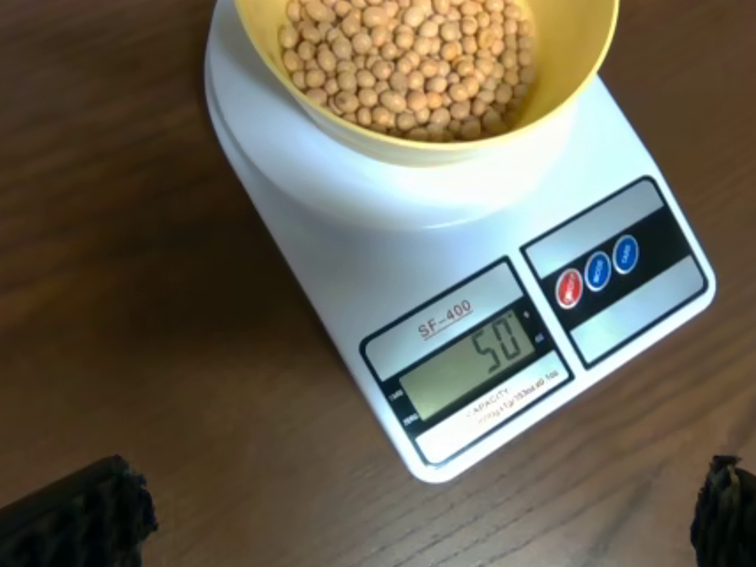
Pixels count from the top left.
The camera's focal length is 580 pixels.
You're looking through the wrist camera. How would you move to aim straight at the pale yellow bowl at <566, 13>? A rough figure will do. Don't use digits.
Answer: five centimetres right, seven centimetres up
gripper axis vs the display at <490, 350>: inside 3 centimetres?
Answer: no
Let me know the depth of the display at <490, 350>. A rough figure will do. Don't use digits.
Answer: twenty-two centimetres
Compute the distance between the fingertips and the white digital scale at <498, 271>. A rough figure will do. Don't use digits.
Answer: fourteen centimetres
